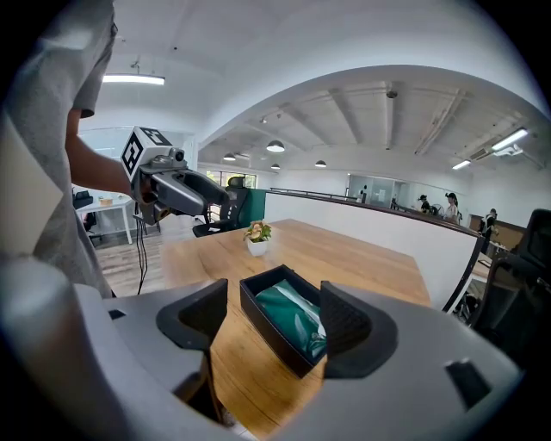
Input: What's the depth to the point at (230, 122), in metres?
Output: 1.95m
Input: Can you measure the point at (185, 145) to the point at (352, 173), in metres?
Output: 6.32m
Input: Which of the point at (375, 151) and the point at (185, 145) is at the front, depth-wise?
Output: the point at (185, 145)
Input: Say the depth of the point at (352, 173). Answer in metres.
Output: 4.99m
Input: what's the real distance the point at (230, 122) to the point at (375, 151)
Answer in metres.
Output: 5.45m
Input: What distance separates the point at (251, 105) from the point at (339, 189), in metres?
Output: 5.02m
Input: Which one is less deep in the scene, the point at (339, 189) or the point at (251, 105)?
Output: the point at (251, 105)
